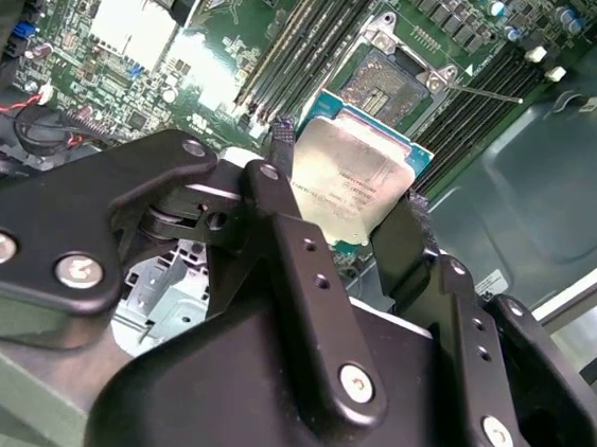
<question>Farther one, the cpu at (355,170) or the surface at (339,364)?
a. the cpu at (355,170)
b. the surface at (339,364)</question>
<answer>a</answer>
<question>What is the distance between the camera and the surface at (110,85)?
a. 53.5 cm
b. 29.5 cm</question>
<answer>b</answer>
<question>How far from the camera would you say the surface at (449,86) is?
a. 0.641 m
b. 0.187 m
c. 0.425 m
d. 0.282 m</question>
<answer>d</answer>
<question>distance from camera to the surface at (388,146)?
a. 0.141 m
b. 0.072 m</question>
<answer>a</answer>
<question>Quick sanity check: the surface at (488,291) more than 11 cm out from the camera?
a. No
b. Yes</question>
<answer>b</answer>
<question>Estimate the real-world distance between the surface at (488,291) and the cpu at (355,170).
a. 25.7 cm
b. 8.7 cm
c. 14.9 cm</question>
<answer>c</answer>
